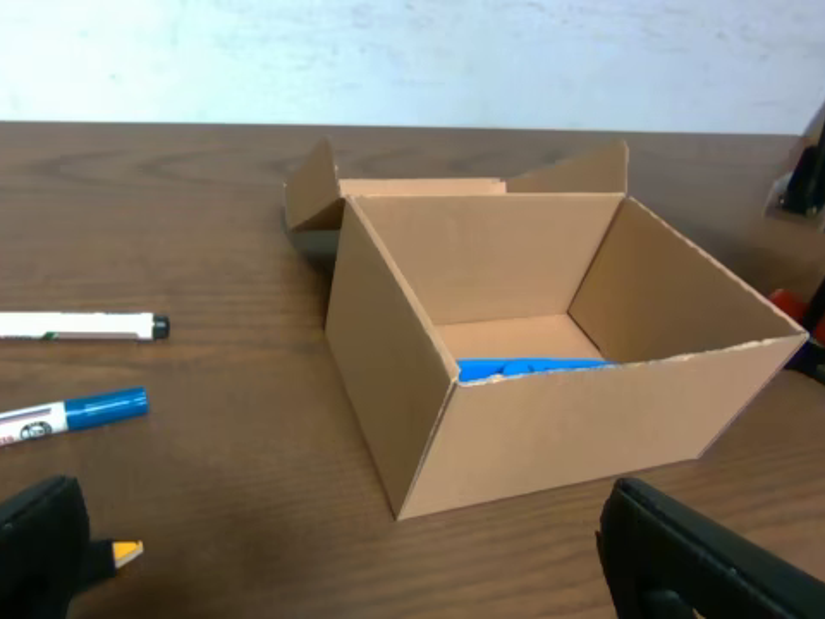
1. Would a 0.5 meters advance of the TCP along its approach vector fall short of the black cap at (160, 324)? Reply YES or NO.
NO
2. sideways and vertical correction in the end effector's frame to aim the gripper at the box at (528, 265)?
Right 12.5 centimeters, down 6.4 centimeters
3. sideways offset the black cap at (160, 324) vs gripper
Left 10.5 centimeters
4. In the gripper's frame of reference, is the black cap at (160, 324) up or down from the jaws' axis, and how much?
Down 7.9 centimeters
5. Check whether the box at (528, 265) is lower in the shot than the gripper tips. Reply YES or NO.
NO
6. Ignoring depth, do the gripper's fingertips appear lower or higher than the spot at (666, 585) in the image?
Higher
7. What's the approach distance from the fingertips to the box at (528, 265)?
27.6 centimeters
